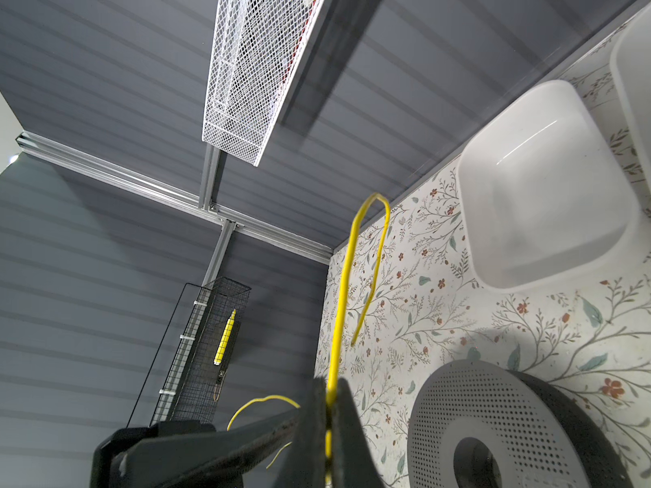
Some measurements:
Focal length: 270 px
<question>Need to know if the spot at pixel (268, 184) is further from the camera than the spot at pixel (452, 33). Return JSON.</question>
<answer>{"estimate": true}</answer>
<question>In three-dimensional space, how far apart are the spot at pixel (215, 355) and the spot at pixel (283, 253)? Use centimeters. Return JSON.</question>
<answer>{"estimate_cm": 39}</answer>
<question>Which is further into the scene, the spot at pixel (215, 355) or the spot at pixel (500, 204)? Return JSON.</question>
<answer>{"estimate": "spot at pixel (215, 355)"}</answer>
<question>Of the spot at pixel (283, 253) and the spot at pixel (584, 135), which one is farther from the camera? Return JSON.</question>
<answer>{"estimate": "spot at pixel (283, 253)"}</answer>
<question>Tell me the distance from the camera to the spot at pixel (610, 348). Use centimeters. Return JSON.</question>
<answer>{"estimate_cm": 26}</answer>
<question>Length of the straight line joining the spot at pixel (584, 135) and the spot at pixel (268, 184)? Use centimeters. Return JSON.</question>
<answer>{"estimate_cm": 66}</answer>
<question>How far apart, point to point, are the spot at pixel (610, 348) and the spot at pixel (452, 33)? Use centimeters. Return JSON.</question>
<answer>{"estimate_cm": 43}</answer>
